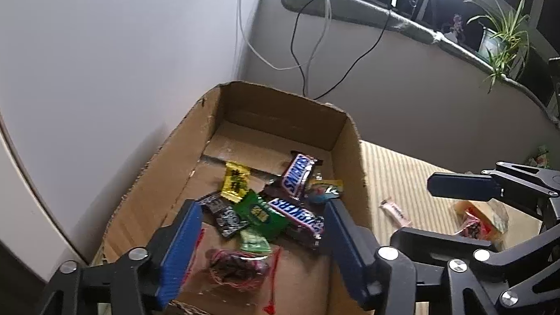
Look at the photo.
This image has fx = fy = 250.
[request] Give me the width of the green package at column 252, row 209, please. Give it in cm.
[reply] ~2.4 centimeters.
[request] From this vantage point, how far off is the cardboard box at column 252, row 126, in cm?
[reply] ~33.8 centimeters.
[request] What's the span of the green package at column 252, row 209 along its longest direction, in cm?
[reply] ~4.5 centimeters.
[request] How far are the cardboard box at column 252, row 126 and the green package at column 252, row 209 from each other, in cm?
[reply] ~14.5 centimeters.
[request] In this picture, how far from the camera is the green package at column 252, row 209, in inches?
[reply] ~8.5 inches.
